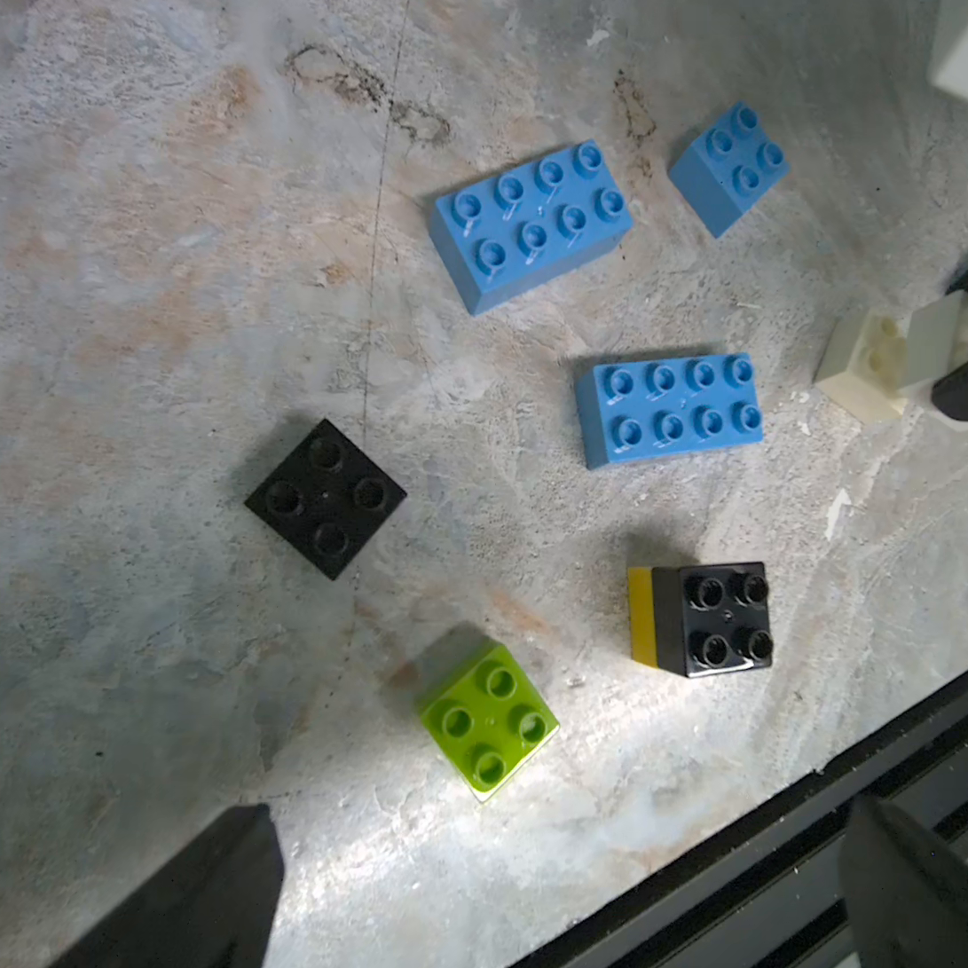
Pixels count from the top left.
Query: If a flashlight at the long blue brick at (666,406) were aimed straight at the lime green square brick at (489,720), which way across the photo would its beam point, right or left?
Options: right | left
Result: left
Query: Sliding the long blue brick at (666,406) straight sideways out of the frame, which way is the shorter trip, left or right?
Options: right | left
Result: right
